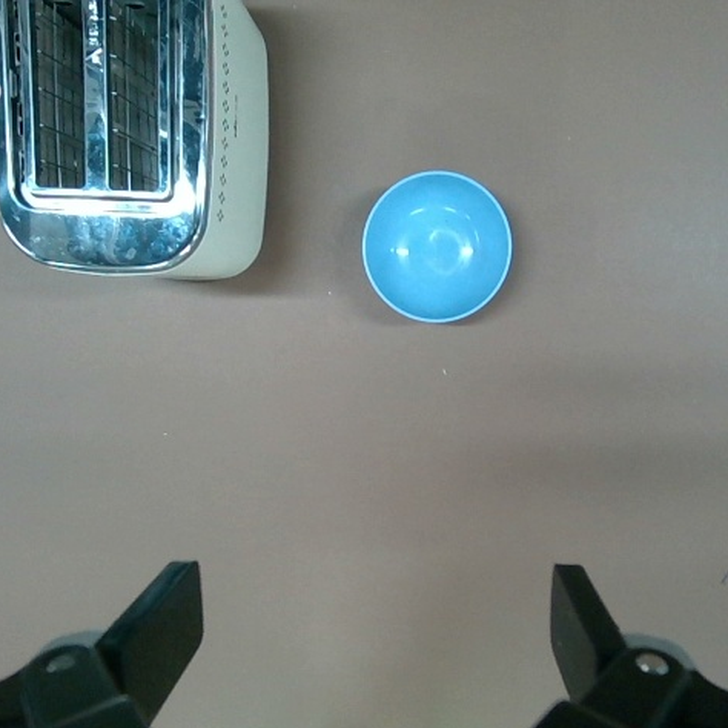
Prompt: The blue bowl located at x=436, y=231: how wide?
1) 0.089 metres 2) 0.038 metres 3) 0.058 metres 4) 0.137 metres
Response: 4

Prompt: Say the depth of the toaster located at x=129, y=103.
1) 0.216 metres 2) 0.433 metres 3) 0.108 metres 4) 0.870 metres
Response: 2

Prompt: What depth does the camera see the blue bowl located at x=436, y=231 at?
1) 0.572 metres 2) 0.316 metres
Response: 1

